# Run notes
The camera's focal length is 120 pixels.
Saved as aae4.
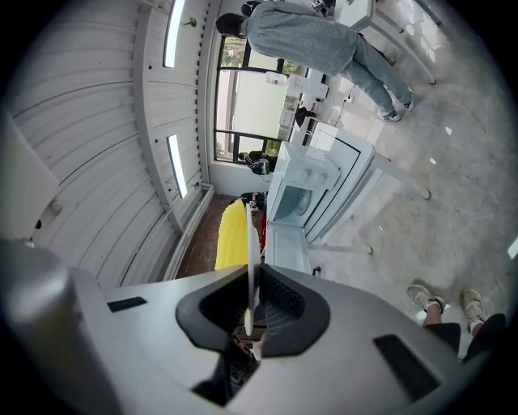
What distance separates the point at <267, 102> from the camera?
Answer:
2.49 m
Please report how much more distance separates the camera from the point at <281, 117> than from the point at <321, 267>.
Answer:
0.79 m
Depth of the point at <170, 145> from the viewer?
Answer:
1.49 m
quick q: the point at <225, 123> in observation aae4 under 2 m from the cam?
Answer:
No
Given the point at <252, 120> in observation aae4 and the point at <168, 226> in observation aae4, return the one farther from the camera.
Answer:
The point at <252, 120> in observation aae4
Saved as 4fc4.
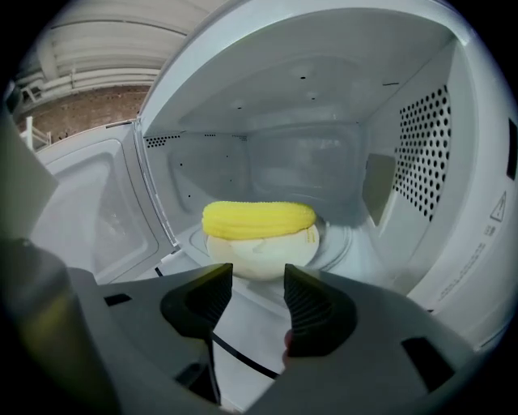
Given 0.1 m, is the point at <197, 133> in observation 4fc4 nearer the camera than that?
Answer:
No
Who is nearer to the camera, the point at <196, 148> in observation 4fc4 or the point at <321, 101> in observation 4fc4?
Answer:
The point at <321, 101> in observation 4fc4
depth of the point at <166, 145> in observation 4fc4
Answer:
0.15 m
